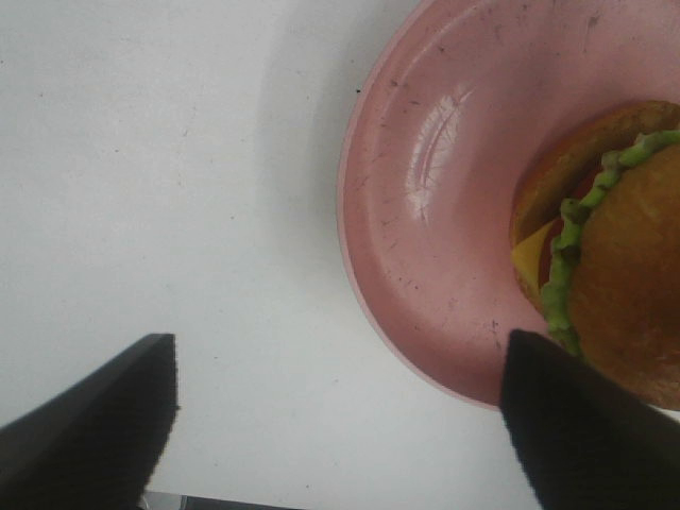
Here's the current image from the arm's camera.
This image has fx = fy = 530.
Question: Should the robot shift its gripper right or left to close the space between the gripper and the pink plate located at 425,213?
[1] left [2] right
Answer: [2]

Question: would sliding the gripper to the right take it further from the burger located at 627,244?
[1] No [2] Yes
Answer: [1]

